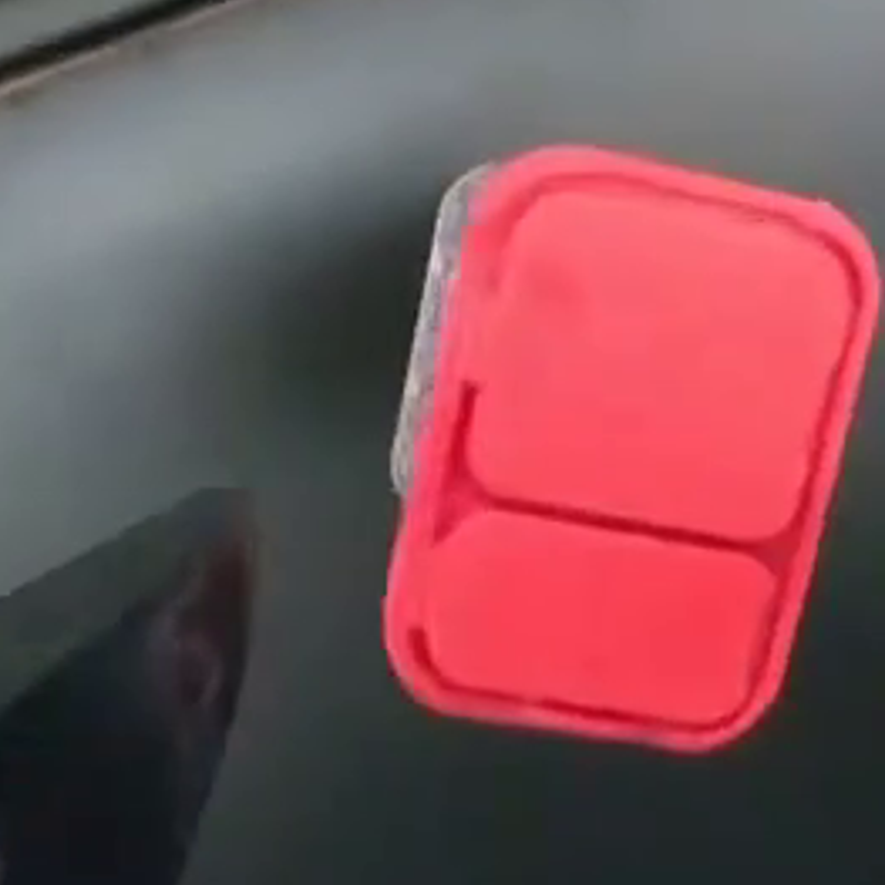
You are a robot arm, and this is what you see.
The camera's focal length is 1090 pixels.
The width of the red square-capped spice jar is 0.048 meters.
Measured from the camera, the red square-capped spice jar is 0.120 meters away.
